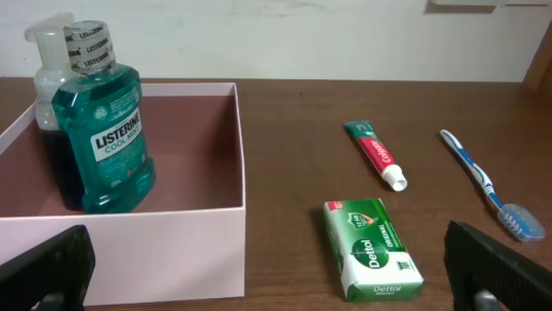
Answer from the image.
1. How far does the hand need to go straight ahead to be even with the toothbrush in millimeters?
179 millimetres
2. Forward distance along the approach axis, fingertips to the toothpaste tube located at <361, 130> in millimeters?
340 millimetres
3. If I want the jaws centered on the soap box located at <381, 274> vertically in the wrist view, how far up or down do I go in millimeters?
138 millimetres down
